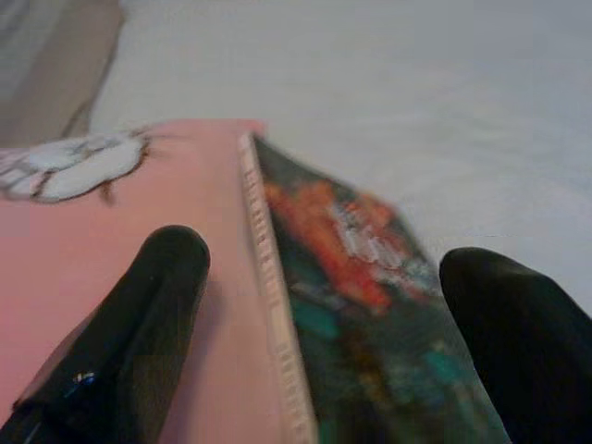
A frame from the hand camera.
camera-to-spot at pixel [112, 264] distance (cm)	12.0
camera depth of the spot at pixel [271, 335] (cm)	13.1
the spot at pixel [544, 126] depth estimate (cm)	36.2
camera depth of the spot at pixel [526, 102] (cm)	39.5
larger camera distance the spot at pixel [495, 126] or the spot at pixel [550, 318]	spot at pixel [495, 126]
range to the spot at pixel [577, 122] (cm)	35.9
